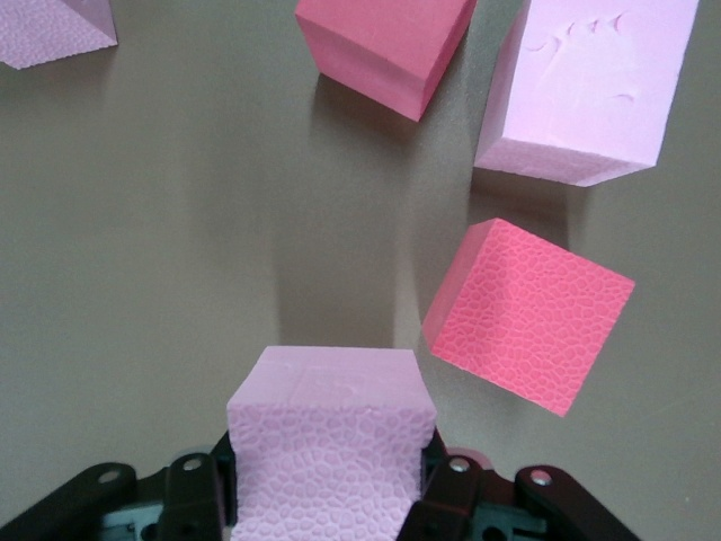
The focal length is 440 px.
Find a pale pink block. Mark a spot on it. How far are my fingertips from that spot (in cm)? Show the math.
Where the fingertips would meet: at (336, 440), depth ≈ 16.4 cm
Pale pink block: at (331, 425), depth ≈ 12.5 cm
Ahead = object depth - fingertip depth = 12.5 - 16.4 = -3.9 cm
Right of the fingertips ≈ 0.1 cm
Down from the fingertips ≈ -1.9 cm
Straight-line distance = √(ahead² + right² + down²) = √((-3.9)² + 0.1² + (-1.9)²) = 4.3 cm
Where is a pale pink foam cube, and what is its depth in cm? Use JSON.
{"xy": [41, 30], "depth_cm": 21.4}
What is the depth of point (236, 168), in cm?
23.6
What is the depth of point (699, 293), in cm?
22.4
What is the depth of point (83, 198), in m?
0.243
